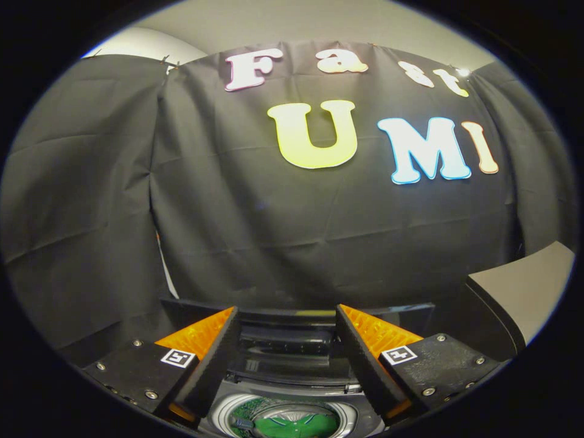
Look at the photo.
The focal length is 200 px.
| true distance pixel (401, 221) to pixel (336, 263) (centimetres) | 29.9 |
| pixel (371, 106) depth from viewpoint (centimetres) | 63.3 |
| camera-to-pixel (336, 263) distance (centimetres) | 67.3 |
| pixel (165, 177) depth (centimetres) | 59.6 |
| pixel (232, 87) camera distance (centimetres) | 63.4 |
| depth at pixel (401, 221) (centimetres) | 65.4 |
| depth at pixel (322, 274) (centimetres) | 67.2 |
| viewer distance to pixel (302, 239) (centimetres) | 67.4 |
